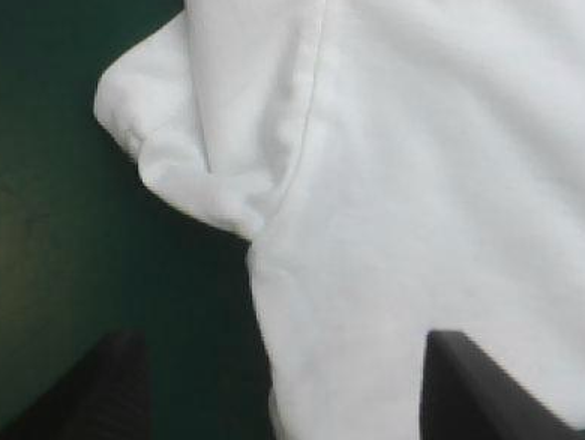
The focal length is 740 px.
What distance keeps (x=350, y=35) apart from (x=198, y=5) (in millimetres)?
45

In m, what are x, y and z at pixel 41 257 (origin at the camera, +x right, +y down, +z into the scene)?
(-0.077, 0.011, 0.229)

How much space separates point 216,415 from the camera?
23.8 centimetres

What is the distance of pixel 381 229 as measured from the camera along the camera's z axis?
22.8 centimetres

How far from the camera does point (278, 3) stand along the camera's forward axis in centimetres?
21.2

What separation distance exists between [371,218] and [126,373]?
0.134 m

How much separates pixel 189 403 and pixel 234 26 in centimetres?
11.8

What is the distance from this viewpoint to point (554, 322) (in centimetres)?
23.4

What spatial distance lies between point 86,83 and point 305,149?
0.225 feet

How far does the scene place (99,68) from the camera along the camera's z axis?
0.220 metres

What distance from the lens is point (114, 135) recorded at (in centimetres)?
21.9

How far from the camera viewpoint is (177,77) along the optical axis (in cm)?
21.7

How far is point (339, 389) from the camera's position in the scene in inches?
9.11

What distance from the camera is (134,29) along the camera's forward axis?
0.218 meters

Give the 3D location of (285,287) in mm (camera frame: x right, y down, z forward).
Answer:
(-2, 20, 222)

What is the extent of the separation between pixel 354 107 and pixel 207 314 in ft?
0.258

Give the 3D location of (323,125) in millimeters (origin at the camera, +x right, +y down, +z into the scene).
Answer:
(9, -28, 221)

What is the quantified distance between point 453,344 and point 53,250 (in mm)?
153
